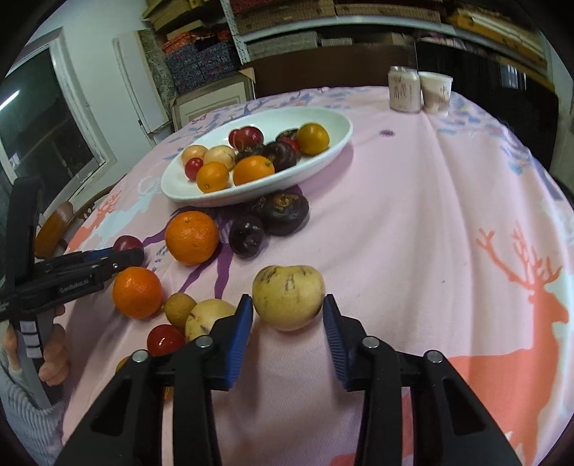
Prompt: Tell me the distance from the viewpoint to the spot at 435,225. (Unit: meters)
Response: 0.148 meters.

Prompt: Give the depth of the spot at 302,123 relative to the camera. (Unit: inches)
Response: 12.2 inches.

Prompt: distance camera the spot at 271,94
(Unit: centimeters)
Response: 100.5 centimeters.

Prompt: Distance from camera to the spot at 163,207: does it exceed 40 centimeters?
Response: No.

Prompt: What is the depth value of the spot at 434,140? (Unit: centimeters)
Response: 23.8 centimeters.

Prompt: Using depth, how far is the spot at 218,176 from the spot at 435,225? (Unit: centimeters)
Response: 20.7 centimeters.

